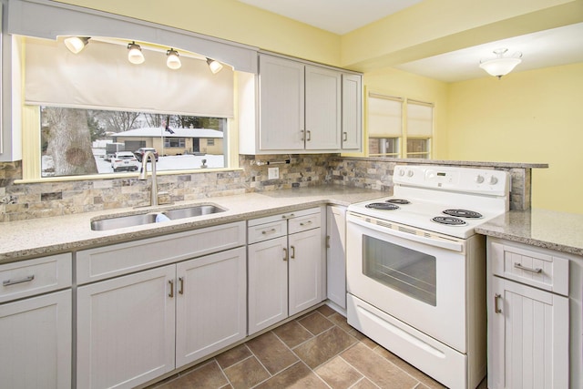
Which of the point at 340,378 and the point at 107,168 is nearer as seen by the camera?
the point at 340,378

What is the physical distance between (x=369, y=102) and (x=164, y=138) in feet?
8.98

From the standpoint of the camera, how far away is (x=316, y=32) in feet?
8.82

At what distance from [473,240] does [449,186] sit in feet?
2.31

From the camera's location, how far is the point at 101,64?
6.55 feet

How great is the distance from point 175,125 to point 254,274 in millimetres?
1339

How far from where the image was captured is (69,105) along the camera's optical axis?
189 cm

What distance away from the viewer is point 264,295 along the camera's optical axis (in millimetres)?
2135

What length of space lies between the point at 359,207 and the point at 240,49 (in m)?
1.48

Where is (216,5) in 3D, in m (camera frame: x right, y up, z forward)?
(-0.53, 1.33, 2.11)

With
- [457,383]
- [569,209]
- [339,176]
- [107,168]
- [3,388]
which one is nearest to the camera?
[3,388]

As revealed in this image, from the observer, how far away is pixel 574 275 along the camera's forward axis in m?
1.31

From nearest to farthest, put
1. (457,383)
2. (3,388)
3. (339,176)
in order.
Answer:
(3,388), (457,383), (339,176)

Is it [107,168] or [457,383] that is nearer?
[457,383]

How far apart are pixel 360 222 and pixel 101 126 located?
1.93 meters

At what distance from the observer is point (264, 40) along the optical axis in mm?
2354

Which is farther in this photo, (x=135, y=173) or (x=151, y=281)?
(x=135, y=173)

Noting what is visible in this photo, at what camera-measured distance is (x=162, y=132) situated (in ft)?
7.70

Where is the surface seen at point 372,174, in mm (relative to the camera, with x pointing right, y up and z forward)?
(793, 197, 2945)

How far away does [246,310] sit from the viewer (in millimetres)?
2043

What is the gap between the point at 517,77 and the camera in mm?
4793

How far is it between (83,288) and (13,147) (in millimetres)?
850

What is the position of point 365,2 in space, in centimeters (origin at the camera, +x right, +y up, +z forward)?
(56, 145, 225)
